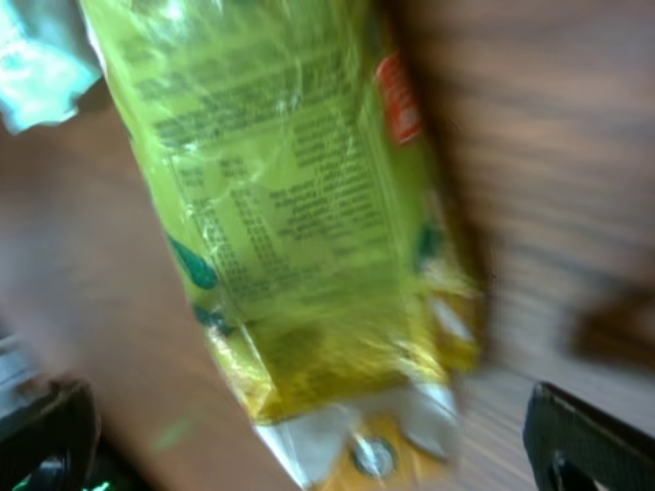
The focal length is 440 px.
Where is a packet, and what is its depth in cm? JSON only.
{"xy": [262, 94], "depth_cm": 8.4}
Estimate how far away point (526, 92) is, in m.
0.09
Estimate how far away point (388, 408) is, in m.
0.11
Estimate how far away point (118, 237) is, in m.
0.24
